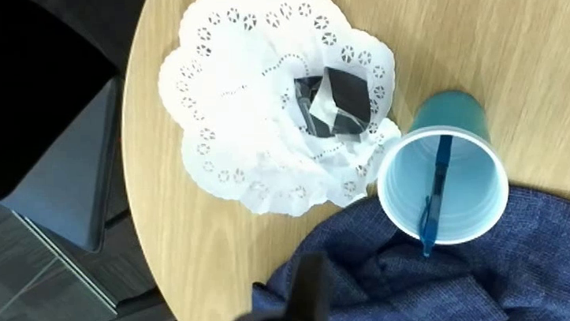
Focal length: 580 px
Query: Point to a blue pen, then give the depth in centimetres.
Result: (437,187), 47.6 centimeters
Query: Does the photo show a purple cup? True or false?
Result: False.
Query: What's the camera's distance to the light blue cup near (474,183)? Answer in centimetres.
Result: 46.3
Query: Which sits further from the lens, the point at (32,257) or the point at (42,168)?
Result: point at (32,257)
